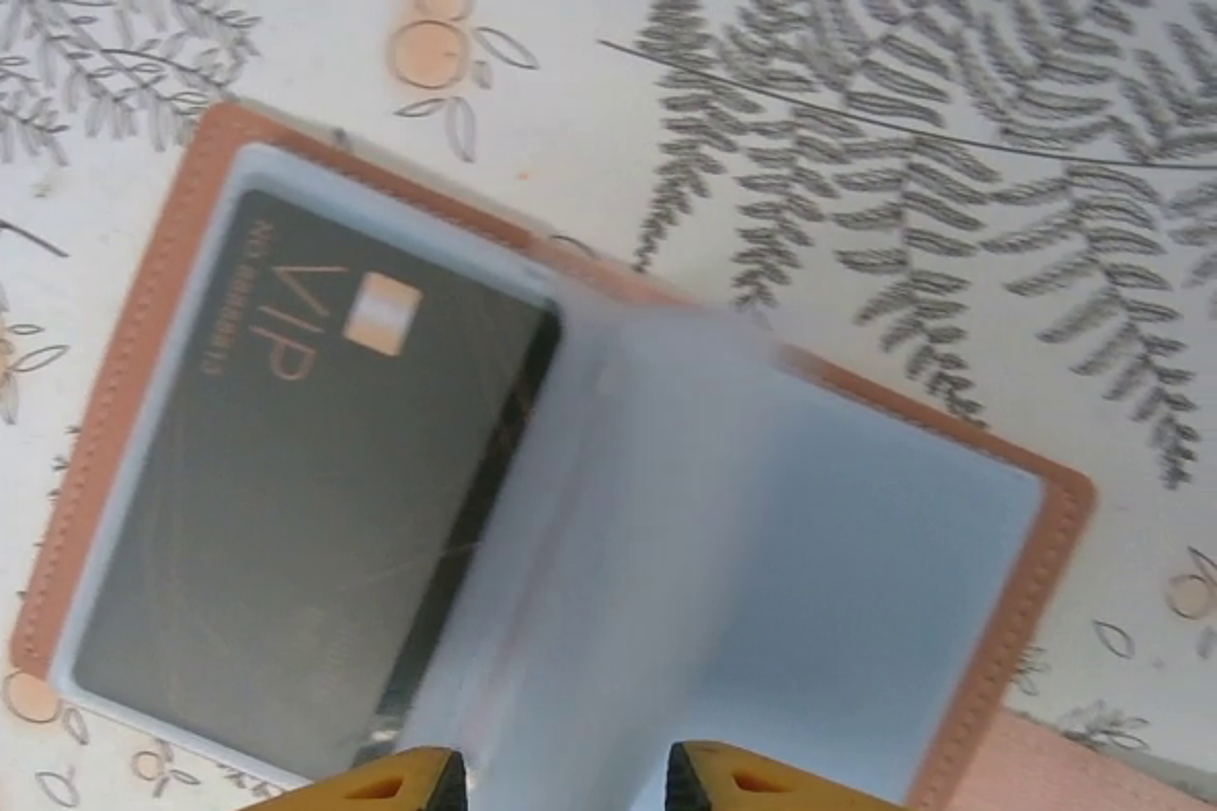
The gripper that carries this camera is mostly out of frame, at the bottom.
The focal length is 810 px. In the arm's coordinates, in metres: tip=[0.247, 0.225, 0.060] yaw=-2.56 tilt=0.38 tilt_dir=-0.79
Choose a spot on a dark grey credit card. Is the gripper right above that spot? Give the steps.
Dark grey credit card: pixel (343, 421)
Where the gripper would land: (586, 670)
Gap right in the picture ≈ -0.038 m
Gap up in the picture ≈ 0.042 m
Picture right, in the arm's axes = (cos(yaw), sin(yaw)) = (cos(-2.56), sin(-2.56)) = (-0.836, -0.549)
Picture up, in the arm's axes = (-sin(yaw), cos(yaw)) = (0.549, -0.836)
Move = gap right * picture right + gap up * picture up = -0.038 * (-0.836, -0.549) + 0.042 * (0.549, -0.836) = (0.055, -0.014) m
Goal = tip + move = (0.247, 0.225) + (0.055, -0.014) = (0.302, 0.211) m
Distance to move = sqrt(0.055^2 + (-0.014)^2) = 0.057 m
Lined up (within 0.02 m)? 0.057 >= 0.02, so no
